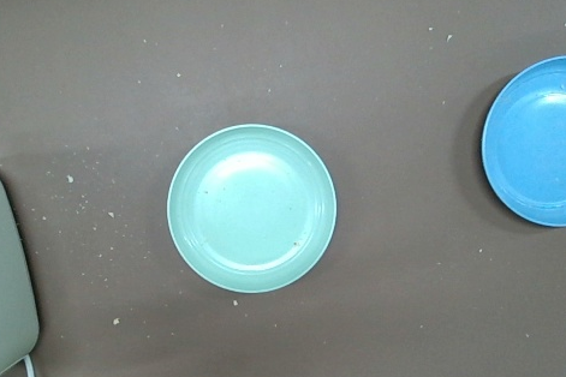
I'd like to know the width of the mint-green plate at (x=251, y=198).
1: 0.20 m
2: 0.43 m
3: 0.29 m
1
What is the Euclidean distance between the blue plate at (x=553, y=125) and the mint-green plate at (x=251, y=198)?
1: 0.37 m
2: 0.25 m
1
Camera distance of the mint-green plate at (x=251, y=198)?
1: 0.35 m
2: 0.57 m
2
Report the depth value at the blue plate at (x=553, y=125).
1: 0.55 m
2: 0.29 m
1
